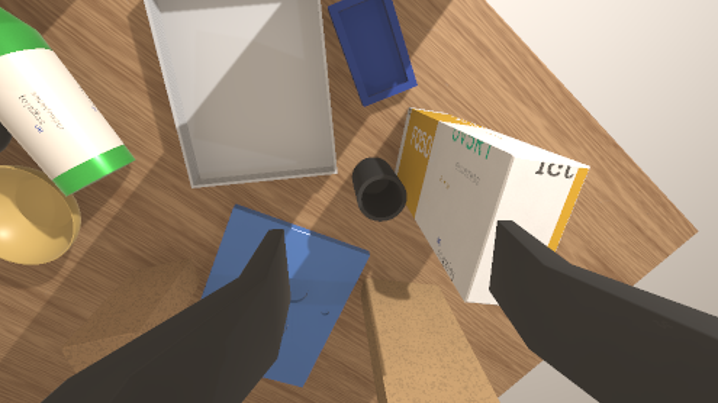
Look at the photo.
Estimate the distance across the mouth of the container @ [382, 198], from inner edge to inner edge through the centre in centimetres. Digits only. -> 3
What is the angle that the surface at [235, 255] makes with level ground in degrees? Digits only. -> 0
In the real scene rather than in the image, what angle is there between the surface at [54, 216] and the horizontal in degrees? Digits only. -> 0
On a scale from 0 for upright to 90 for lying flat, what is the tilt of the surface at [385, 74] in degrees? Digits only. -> 90
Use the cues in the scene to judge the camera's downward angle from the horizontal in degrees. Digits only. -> 67
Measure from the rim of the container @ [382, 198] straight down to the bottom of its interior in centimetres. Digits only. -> 5
